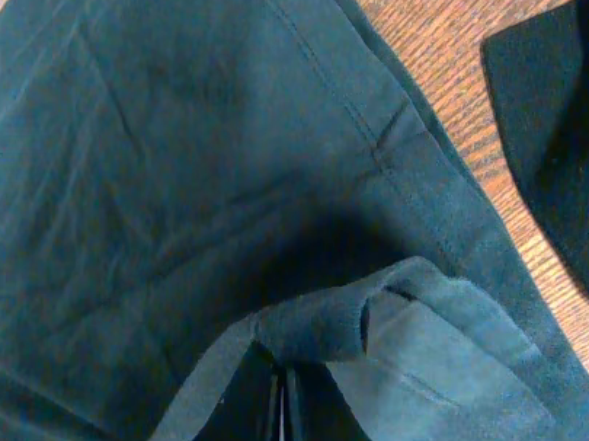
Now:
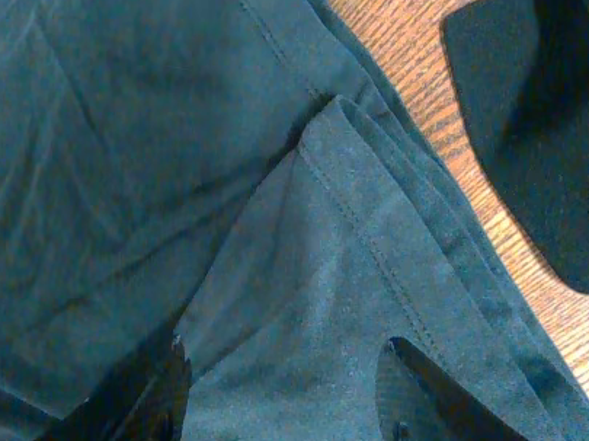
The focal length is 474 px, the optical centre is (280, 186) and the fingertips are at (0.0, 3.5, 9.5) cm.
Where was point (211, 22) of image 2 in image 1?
[251, 37]
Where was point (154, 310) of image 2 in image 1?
[182, 316]
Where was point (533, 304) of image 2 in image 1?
[567, 330]
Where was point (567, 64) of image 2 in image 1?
out of view
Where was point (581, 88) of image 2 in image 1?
out of view
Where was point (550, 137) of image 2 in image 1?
out of view
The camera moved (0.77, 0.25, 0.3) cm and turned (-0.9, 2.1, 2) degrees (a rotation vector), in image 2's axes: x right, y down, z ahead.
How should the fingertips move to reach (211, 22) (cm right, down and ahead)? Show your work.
Match in image 1: (251, 37)
Lens distortion: small
Without the rotation = (251, 37) rotated by (0.9, -2.1, -2) degrees = (228, 30)
Parallax in x = 228 - 211 = 17 px
Pixels from centre = 228 - 280 = -52 px
Depth = (focal length × move right - pixels from centre × move ahead) / parallax = (474 × 0.77 - (-52) × 0.3) / 17 = (364.98 - (-15.6)) / 17 = 380.58 / 17 = 22.4 cm
Right of the camera = (x - centre x) × depth / focal length = (211 - 280) × 22.4 / 474 = -3.3 cm
Down from the camera = (y - centre y) × depth / focal length = (22 - 186) × 22.4 / 474 = -7.8 cm
Offset = (right, down, depth) - fingertips = (-3.3, -7.8, 22.4) - (0.0, 3.5, 9.5) = (-3.3, -11.3, 12.9) cm
Would closing now pinch that exact spot? no
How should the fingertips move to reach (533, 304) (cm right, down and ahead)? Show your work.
Match in image 1: (567, 330)
Lens distortion: small, but the shift is too small to rely on once the turn is undone
Depth by eye ≈ 16.8 cm
Right of the camera = (x - centre x) × depth / focal length = (533 - 280) × 16.8 / 474 = 9.0 cm
Down from the camera = (y - centre y) × depth / focal length = (304 - 186) × 16.8 / 474 = 4.2 cm
Offset = (right, down, depth) - fingertips = (9.0, 4.2, 16.8) - (0.0, 3.5, 9.5) = (9.0, 0.7, 7.3) cm
Would closing now pinch that exact spot? no
